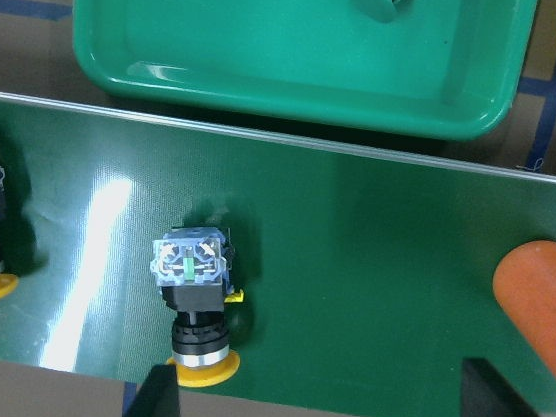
[request] Let me know the depth of the point at (7, 399). Report lengths in millimetres. Number only.
[reply] 363
[request] depth of the point at (73, 293)
Report lengths in millimetres. Number only.
[reply] 255
[request] Depth to the point at (11, 237), please. Report lengths in millimetres. Number only.
[reply] 248
[request] What depth does the camera see the point at (407, 29) at? Report lengths in millimetres. Number only.
[reply] 274
[request] Camera distance of the point at (273, 291)? Report lengths in millimetres. Number only.
[reply] 249
[request] how far the point at (11, 237) from the point at (73, 293)
Report lengths in millimetres. Number only.
[reply] 44
[request] Tell me the distance from the viewpoint to the point at (47, 200). Report lengths in millimetres. Number only.
[reply] 241
[request] Depth to the point at (117, 35), please. Report lengths in millimetres. Number only.
[reply] 276
